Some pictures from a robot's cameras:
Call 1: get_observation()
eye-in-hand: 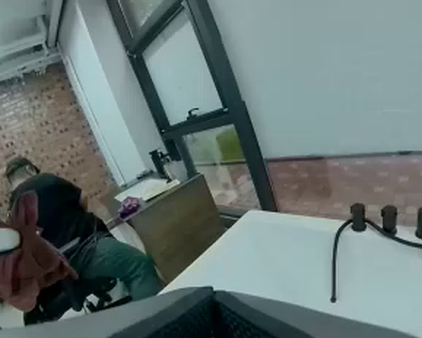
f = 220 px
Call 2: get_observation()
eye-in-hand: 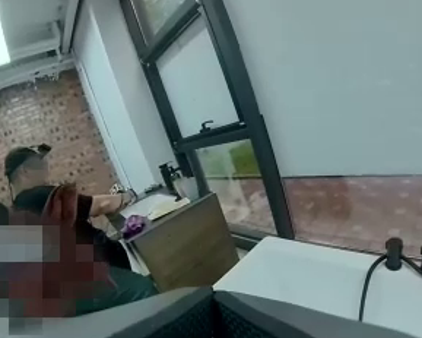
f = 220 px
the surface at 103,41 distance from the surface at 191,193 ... 1.64 meters
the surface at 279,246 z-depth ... 0.80 meters
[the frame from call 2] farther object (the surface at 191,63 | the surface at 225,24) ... the surface at 191,63
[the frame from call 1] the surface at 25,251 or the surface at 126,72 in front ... the surface at 25,251
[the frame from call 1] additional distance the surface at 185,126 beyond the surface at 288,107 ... 0.68 meters
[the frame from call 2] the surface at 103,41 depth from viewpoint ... 1.71 meters
